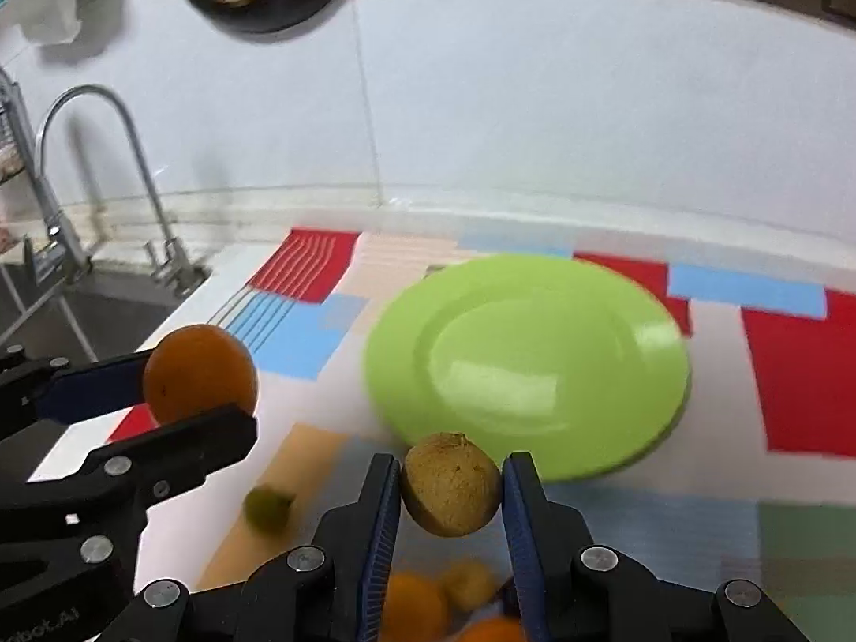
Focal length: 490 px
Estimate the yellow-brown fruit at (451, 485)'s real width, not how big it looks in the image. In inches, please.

approx. 0.9 inches

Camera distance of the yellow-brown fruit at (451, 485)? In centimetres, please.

approx. 10.9 centimetres

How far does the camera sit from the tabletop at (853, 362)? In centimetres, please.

approx. 29.6 centimetres

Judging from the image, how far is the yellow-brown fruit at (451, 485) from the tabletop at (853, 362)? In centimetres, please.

approx. 37.8 centimetres

